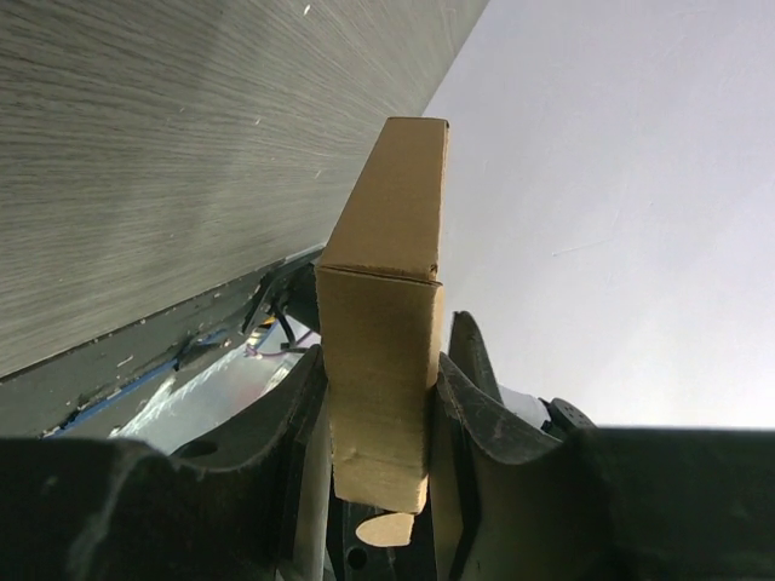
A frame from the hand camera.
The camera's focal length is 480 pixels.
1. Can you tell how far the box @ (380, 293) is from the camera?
104mm.
